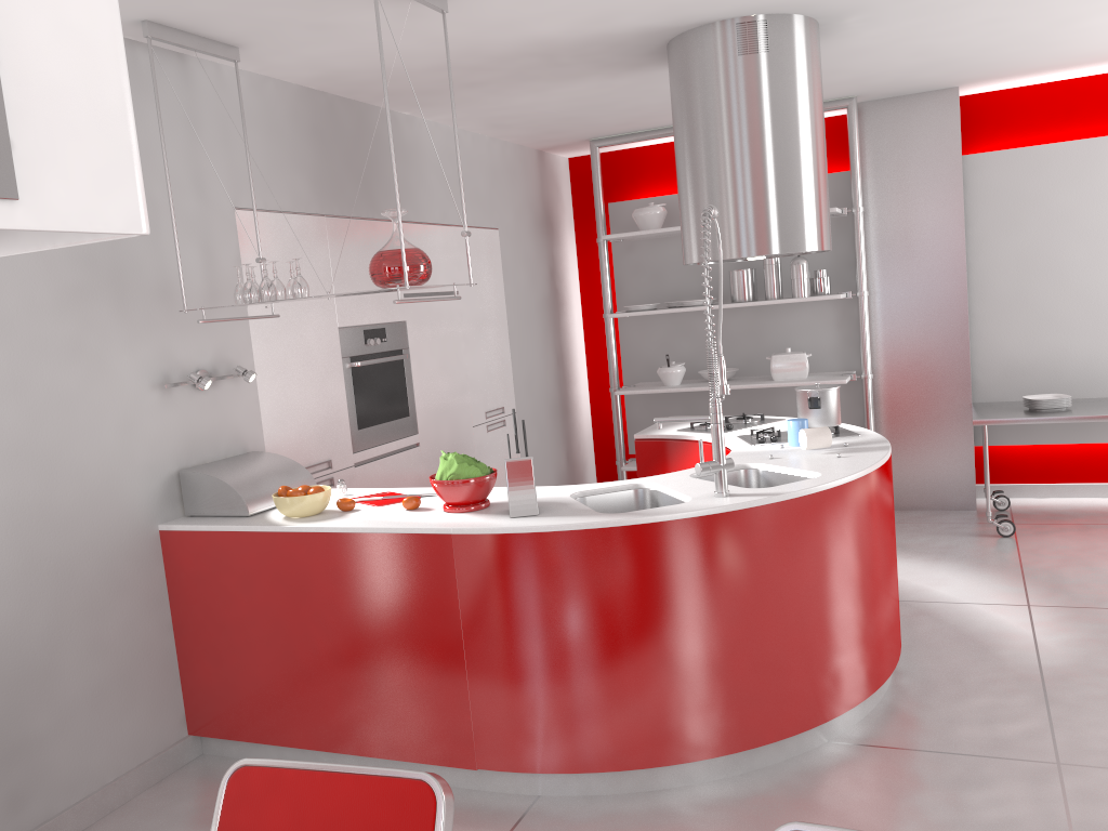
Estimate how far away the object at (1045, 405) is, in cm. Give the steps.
Endpoints: (1023, 405), (1071, 406)
Real span ≈ 27.7 cm
Span in pixels = √((1071 - 1023)² + (406 - 405)²) = 48 px
Focal length ≈ 960 px
Depth = focal length × real span / span in pixels = 960 × 27.7 / 48 = 554.0 cm
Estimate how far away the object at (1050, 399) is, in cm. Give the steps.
Endpoints: (1023, 396), (1072, 399)
Real span ≈ 28.0 cm
Span in pixels = √((1072 - 1023)² + (399 - 396)²) = 49 px
Depth = focal length × real span / span in pixels = 960 × 28.0 / 49 = 548.6 cm
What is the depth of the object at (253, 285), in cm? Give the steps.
Endpoints: (248, 264), (255, 303)
Real span ≈ 14.5 cm
Span in pixels = √((255 - 248)² + (303 - 264)²) = 40 px
Depth = focal length × real span / span in pixels = 960 × 14.5 / 40 = 348.0 cm
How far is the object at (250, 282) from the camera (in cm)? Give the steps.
Endpoints: (247, 264), (252, 304)
Real span ≈ 14.1 cm
Span in pixels = √((252 - 247)² + (304 - 264)²) = 40 px
Depth = focal length × real span / span in pixels = 960 × 14.1 / 40 = 338.4 cm
